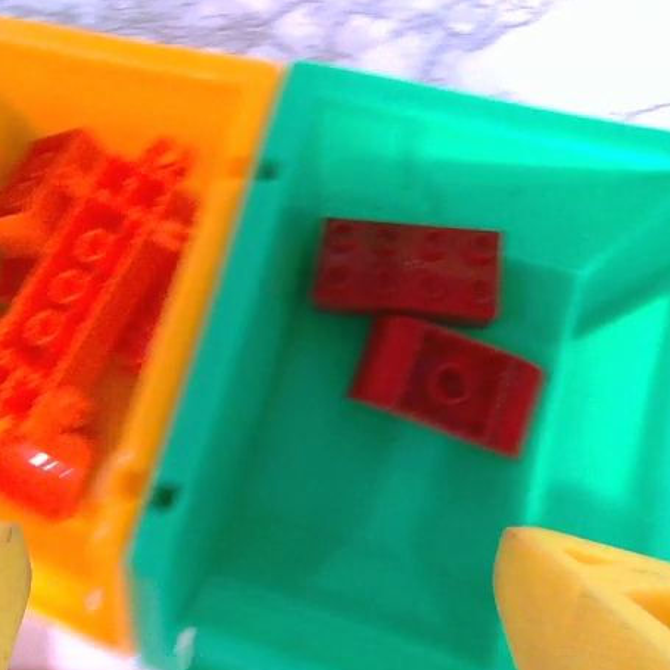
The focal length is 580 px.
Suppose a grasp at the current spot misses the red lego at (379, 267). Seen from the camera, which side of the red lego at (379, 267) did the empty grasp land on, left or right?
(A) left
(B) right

A

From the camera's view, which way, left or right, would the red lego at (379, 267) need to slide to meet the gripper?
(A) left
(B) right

A

